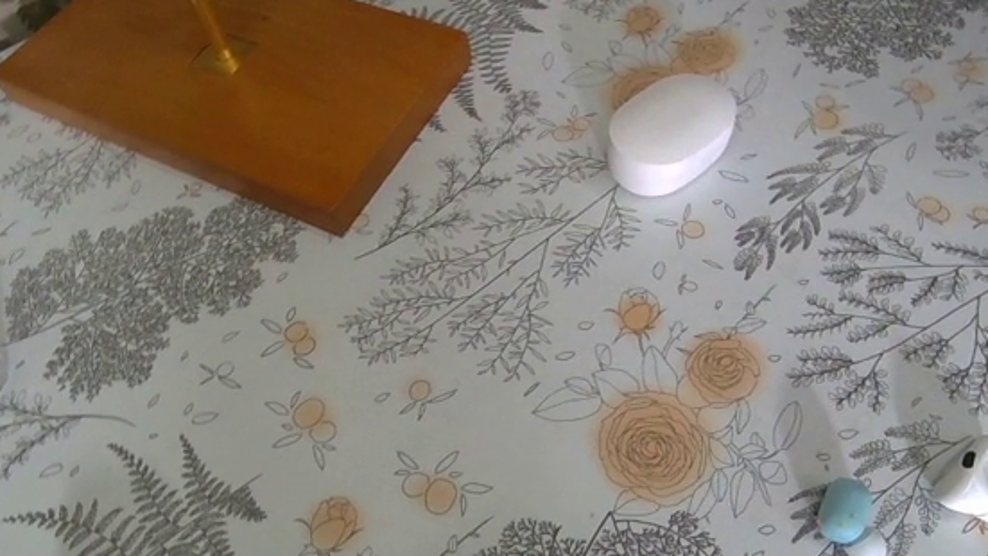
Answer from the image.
Let's figure out how wide the white case is. No need to be exact. Answer: 6 cm
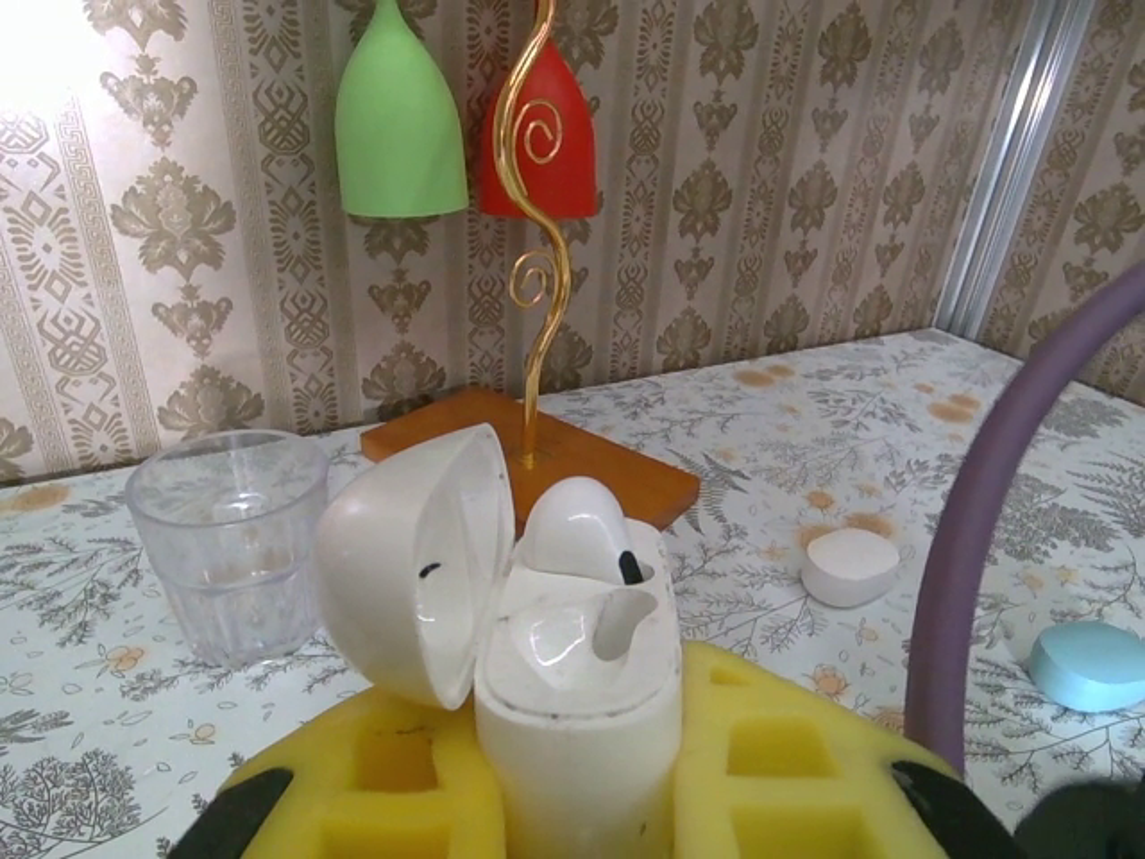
Let's figure out how wide the white pebble case seen at x=850, y=564 is. No need to be exact. Answer: 5 cm
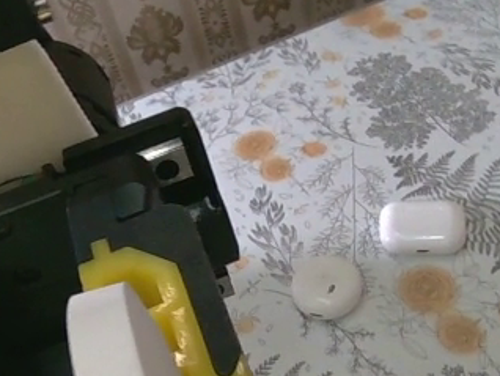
Let's figure out how wide the oblong case seen at x=423, y=225 is. No need to be exact. Answer: 4 cm
